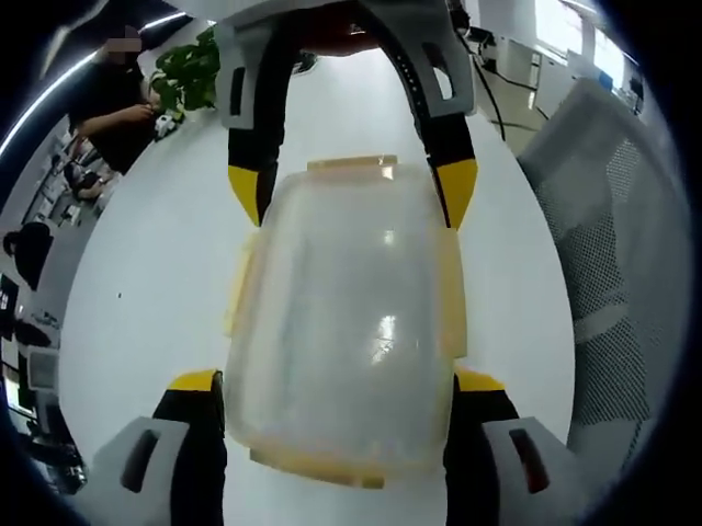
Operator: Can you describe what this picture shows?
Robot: Gripper fingers with yellow tips surround a translucent container with yellowish clips over a white table, with a plant, a chair and people in an office-like room behind.
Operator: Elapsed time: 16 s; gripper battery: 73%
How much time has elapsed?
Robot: 16 s
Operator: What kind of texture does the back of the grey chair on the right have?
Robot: A mesh with small holes
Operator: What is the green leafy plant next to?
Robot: A person in dark clothing
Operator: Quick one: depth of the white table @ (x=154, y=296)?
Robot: 231 mm
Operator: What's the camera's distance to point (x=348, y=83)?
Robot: 388 mm
